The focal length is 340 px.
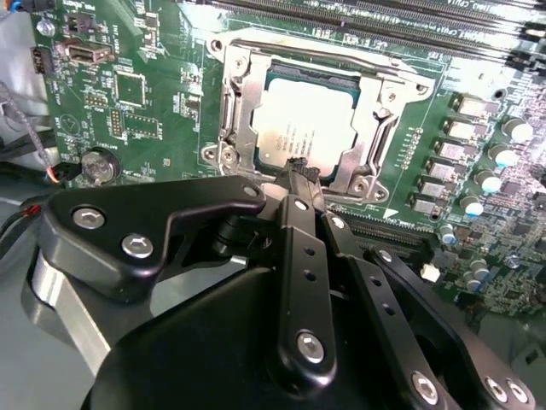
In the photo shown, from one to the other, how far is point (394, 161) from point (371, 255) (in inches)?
2.66

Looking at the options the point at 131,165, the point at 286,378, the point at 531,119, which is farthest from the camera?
the point at 131,165

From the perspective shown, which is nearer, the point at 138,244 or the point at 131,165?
the point at 138,244

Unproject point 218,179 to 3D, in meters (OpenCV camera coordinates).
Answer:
(-0.018, -0.008, 0.114)

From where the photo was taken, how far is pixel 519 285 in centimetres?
19.3

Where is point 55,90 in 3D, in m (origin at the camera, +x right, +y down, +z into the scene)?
(-0.119, -0.062, 0.183)

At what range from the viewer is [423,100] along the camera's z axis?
0.493ft

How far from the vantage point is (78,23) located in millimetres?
156

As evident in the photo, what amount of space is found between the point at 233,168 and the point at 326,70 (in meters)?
0.069

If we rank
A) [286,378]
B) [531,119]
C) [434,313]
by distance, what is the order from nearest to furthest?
[286,378] < [434,313] < [531,119]

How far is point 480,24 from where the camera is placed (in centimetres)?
13.0

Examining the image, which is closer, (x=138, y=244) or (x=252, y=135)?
(x=138, y=244)

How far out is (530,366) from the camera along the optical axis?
166mm

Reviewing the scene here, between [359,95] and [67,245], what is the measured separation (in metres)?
0.126

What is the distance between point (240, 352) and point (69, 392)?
0.117m

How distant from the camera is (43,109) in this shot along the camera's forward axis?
21.2 centimetres

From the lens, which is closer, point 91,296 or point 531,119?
point 91,296

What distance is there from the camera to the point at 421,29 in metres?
0.135

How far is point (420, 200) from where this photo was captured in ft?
0.554

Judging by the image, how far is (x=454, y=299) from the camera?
0.208 meters

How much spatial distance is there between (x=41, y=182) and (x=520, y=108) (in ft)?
0.948

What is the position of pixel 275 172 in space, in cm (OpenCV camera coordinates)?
(0.2, -1.6, 17.6)

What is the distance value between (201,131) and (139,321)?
0.127 meters
